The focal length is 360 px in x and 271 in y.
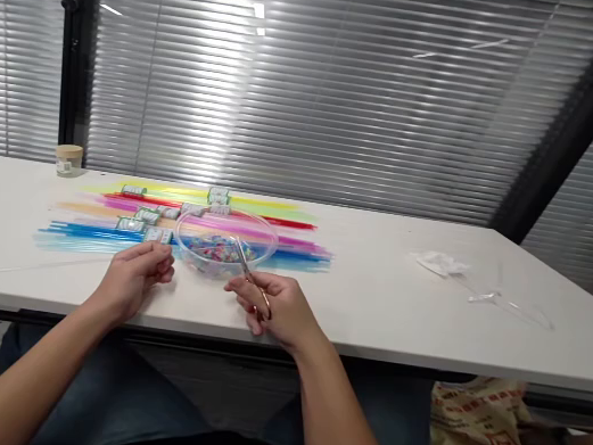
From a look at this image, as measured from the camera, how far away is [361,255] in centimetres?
65.0

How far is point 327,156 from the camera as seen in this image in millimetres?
898

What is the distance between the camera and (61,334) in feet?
1.058

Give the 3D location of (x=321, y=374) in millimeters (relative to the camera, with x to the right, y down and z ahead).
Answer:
(17, 178, 376)

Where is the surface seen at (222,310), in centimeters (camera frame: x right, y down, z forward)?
(-8.9, 13.4, 44.2)

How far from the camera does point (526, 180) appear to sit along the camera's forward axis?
1.008 meters

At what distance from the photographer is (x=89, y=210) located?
0.557 m

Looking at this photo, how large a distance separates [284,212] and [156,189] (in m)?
0.266

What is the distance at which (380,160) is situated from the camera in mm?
921

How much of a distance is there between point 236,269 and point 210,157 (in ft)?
1.681

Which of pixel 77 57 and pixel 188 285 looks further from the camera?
pixel 77 57

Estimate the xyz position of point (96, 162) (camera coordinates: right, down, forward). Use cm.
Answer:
(-53.3, -20.3, 86.0)

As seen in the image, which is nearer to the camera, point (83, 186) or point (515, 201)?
point (83, 186)

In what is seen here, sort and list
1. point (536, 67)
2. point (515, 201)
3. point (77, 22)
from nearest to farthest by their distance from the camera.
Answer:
point (77, 22), point (536, 67), point (515, 201)

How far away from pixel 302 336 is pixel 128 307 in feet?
0.580

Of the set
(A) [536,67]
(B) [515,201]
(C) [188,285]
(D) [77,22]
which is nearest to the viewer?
(C) [188,285]

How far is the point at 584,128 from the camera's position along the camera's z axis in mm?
892

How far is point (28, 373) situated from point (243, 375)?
3.282 feet

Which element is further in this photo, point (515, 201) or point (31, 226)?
point (515, 201)

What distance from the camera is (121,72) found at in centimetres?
72.4

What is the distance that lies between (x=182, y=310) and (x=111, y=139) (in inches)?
26.20

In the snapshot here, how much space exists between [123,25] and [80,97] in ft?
0.788

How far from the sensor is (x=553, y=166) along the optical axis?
3.134 feet
